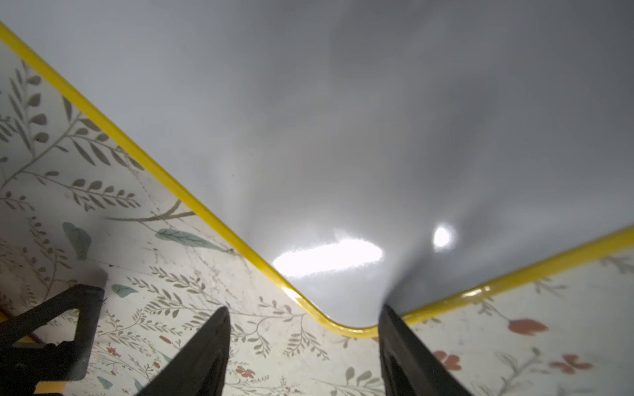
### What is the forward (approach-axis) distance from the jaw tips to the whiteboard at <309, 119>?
8 mm

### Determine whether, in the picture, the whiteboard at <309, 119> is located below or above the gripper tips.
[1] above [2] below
[1]

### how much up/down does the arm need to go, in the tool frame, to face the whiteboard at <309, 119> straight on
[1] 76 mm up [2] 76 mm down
[1]

